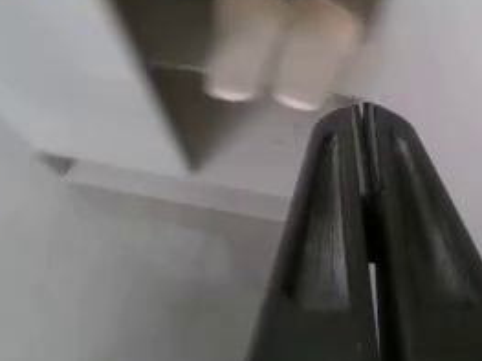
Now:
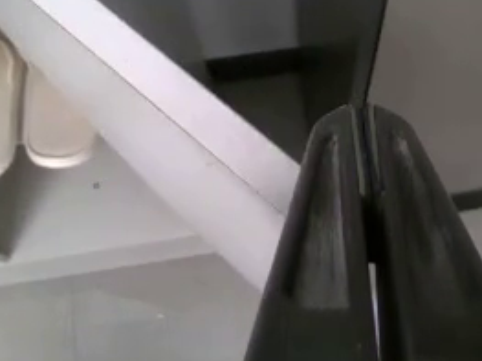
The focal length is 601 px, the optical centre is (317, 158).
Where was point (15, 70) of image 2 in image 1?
[281, 24]
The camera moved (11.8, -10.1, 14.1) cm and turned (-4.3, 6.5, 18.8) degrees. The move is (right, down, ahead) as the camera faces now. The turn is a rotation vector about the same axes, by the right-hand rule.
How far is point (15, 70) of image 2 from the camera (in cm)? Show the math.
Match in image 1: (281, 24)
Lens distortion: small
With the camera's turn undone = (281, 24) rotated by (4.3, -6.5, -18.8) degrees = (161, 5)
Parallax in x = 161 - 15 = 146 px
Pixels from centre = 161 - 317 = -156 px
Depth = (focal length · move right - pixels from centre · move ahead) / parallax = (601 · 11.8 - (-156) · 14.1) / 146 = (7091.8 - (-2199.6)) / 146 = 9291.4 / 146 = 63.6 cm
